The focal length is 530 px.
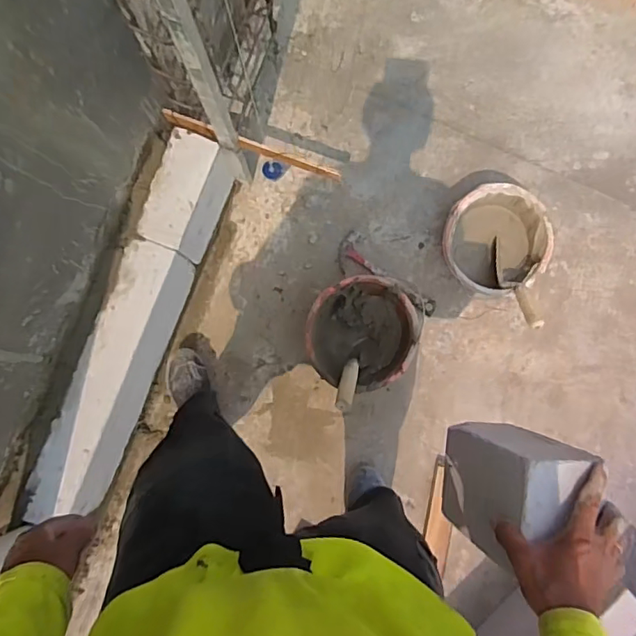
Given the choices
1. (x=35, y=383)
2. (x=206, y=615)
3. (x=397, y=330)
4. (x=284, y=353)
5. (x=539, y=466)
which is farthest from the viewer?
(x=284, y=353)

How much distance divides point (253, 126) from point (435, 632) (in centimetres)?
126.5

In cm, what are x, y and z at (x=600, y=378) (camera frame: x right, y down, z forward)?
(73.4, 15.7, 132.7)

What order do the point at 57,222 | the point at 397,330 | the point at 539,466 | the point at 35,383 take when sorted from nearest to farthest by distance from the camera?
the point at 539,466, the point at 57,222, the point at 35,383, the point at 397,330

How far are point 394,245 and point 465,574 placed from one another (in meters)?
0.857

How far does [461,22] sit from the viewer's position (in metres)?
1.457

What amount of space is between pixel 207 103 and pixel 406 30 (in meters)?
0.787

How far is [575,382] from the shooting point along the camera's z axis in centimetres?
132.3

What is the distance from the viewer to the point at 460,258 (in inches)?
50.31

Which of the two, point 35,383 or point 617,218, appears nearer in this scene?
point 35,383

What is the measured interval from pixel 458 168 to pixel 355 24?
0.487 m

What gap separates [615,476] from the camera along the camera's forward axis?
1312 mm

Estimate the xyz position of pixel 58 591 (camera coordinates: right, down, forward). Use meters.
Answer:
(-0.248, 0.264, 0.525)

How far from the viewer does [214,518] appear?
1.895 ft

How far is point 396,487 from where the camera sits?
1.312 m

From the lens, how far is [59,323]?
3.549ft

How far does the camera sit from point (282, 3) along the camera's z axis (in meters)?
1.512

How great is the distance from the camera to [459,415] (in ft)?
4.358

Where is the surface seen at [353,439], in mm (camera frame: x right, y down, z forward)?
(91, 306, 1327)

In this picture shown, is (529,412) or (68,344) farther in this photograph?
(529,412)

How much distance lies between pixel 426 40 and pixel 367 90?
239mm

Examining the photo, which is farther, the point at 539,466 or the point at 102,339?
the point at 102,339

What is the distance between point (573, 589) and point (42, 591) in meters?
0.491
